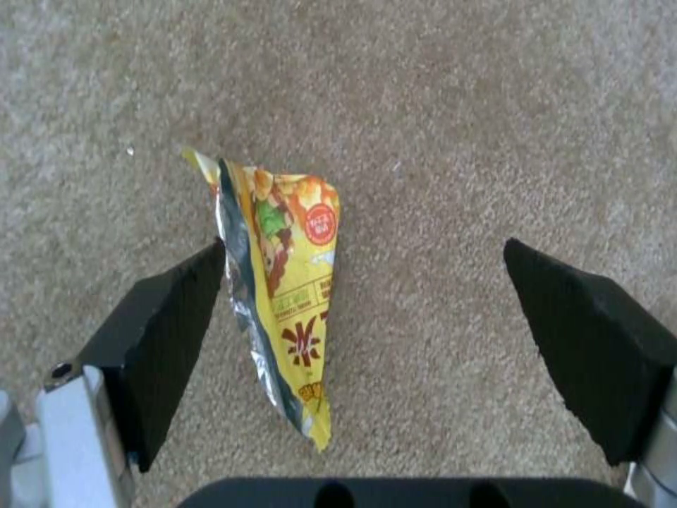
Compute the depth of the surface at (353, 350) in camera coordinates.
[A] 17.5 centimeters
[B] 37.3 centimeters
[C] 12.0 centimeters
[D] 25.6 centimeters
[A] 17.5 centimeters
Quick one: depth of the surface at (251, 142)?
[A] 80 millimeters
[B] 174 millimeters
[B] 174 millimeters
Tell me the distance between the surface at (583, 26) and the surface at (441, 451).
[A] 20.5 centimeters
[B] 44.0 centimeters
[A] 20.5 centimeters
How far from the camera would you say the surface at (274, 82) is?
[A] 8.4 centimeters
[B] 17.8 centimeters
[B] 17.8 centimeters
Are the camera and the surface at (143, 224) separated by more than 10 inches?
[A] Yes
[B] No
[B] No
